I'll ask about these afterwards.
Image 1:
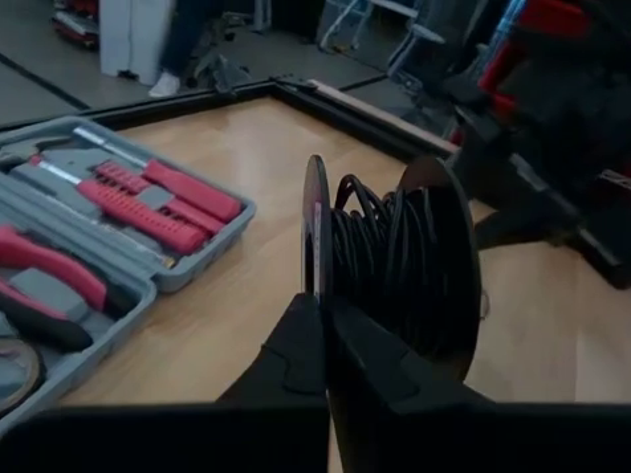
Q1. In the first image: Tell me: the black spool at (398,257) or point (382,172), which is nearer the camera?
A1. black spool at (398,257)

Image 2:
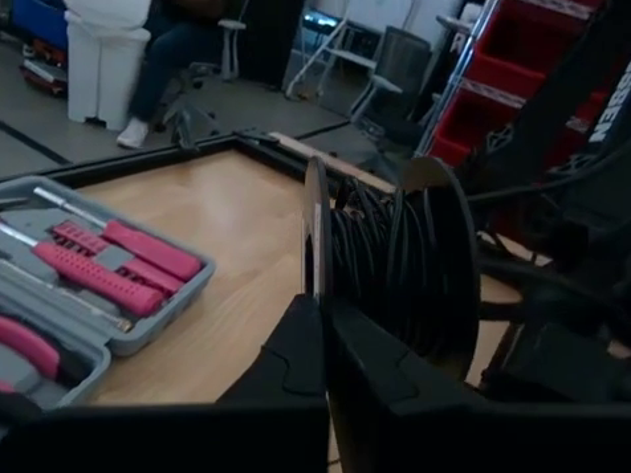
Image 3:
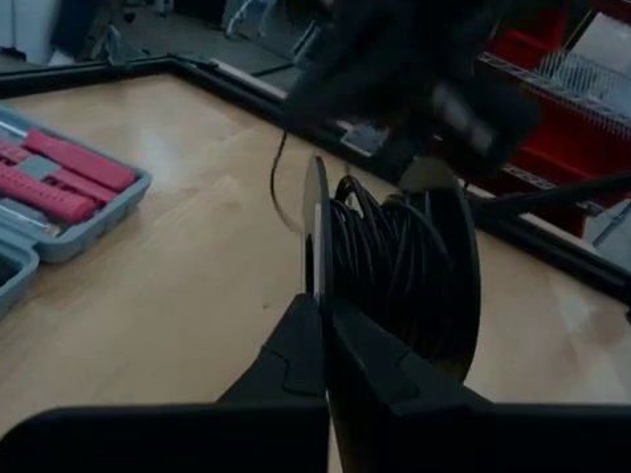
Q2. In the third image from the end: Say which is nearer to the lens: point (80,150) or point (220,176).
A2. point (80,150)

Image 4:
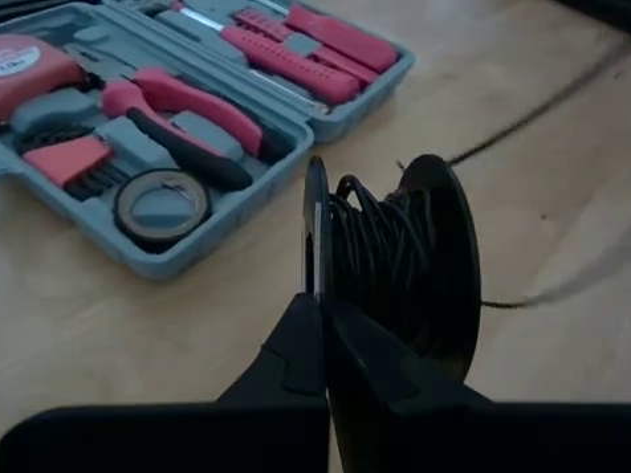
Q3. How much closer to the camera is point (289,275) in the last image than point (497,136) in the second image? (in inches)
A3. 12.6

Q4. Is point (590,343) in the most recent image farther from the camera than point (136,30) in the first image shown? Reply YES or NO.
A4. NO

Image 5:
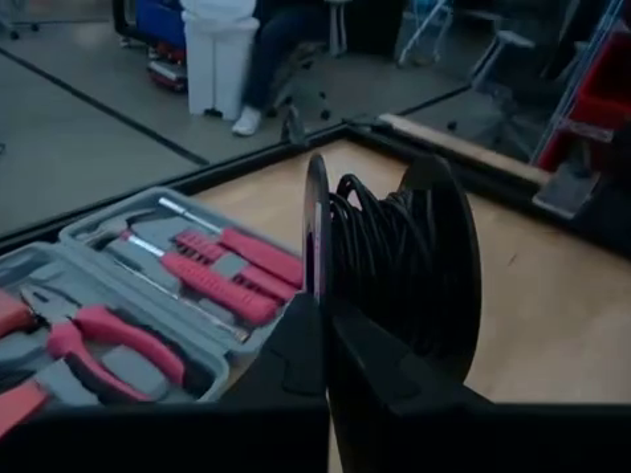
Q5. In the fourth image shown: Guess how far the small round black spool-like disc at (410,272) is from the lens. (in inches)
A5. 4.9

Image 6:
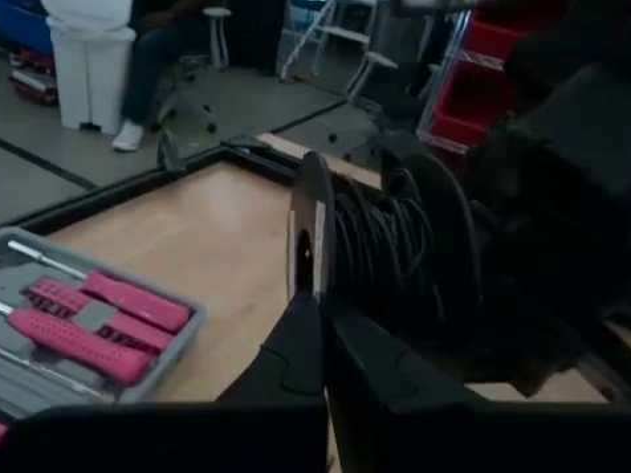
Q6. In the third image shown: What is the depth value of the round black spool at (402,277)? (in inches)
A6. 4.9

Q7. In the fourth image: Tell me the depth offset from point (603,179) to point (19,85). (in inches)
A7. -3.4

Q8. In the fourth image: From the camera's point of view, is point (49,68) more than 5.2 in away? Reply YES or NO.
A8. YES

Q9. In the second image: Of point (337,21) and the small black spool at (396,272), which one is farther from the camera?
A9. point (337,21)

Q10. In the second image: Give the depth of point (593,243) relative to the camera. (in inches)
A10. 10.7

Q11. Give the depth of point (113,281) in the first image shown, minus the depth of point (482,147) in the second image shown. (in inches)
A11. -11.3

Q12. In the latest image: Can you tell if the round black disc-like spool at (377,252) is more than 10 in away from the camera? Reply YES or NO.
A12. NO

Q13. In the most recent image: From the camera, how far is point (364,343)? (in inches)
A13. 3.1

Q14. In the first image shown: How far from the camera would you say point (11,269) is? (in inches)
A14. 9.6

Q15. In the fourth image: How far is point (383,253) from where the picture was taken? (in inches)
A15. 5.0

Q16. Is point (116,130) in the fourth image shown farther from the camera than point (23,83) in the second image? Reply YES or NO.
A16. NO

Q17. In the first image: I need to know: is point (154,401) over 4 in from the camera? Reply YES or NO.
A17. YES

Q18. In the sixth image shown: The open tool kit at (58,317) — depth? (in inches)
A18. 12.0

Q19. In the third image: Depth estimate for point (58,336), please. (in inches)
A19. 8.8

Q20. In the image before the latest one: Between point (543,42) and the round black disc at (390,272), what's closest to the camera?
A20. round black disc at (390,272)

